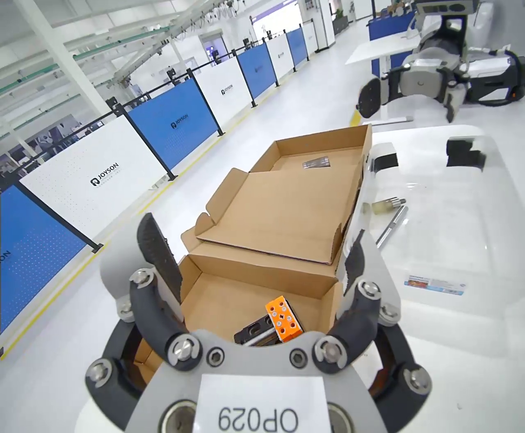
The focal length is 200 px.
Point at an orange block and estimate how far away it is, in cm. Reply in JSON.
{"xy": [287, 327], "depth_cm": 26.0}
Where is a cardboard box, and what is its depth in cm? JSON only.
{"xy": [287, 209], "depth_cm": 43.7}
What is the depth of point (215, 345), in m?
0.063
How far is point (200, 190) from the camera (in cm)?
247.2
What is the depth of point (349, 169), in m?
0.435
